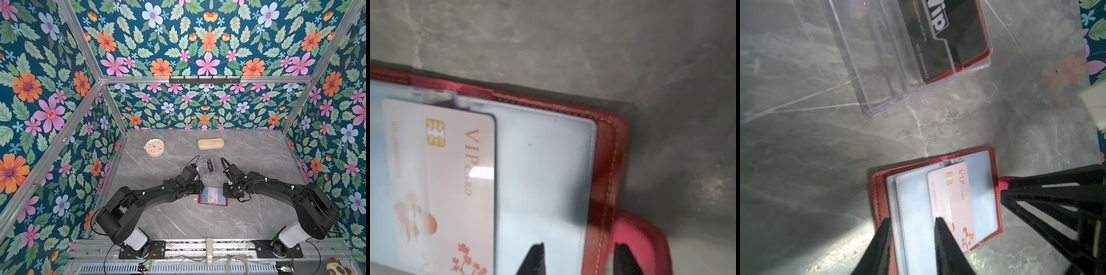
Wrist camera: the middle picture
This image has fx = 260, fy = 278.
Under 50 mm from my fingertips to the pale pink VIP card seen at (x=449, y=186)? No
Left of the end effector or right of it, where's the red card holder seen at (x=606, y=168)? Right
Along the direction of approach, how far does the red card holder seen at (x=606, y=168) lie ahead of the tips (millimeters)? 23 mm
